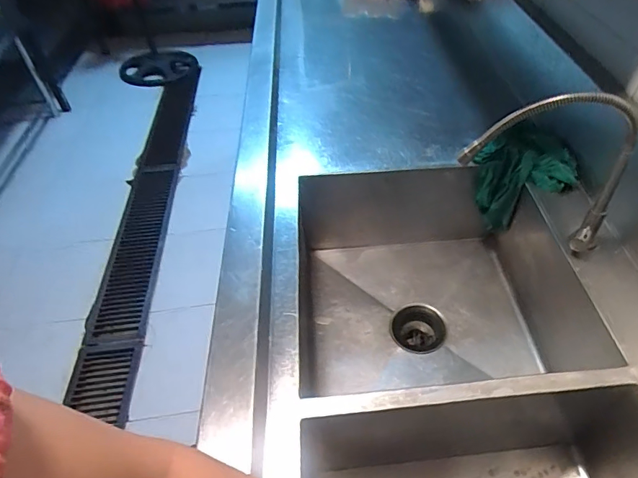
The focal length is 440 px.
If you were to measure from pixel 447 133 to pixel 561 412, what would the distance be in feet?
1.817

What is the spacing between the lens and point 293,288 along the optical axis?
678 millimetres

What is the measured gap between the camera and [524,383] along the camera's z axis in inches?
21.51

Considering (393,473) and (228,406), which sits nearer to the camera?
(228,406)

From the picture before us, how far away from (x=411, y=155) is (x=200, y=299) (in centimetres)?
111.3

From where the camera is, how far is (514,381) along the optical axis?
0.547m

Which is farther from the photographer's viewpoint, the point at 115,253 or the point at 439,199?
the point at 115,253

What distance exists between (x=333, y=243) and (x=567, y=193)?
0.488 metres

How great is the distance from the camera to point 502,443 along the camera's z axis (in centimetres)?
67.6

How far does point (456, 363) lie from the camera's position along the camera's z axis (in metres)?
0.809

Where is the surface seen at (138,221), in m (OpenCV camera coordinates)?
(-0.898, -0.089, 2.311)

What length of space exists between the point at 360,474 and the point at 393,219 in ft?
1.619

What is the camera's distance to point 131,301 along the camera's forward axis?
8.116 ft

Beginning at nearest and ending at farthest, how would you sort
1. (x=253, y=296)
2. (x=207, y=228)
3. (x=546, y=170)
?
(x=253, y=296), (x=546, y=170), (x=207, y=228)

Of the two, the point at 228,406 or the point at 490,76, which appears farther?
the point at 490,76

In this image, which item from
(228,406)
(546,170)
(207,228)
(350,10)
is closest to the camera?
(228,406)

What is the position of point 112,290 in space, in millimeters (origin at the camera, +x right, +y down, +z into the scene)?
(-1066, 269, 2409)

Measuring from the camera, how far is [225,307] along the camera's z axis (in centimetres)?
65.0

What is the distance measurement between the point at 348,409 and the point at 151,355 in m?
1.216

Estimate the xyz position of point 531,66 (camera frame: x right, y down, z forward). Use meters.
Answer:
(0.439, -0.357, 0.872)

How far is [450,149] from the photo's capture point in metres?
0.869

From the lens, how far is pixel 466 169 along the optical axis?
0.842 m

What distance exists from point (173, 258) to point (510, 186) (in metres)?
1.482
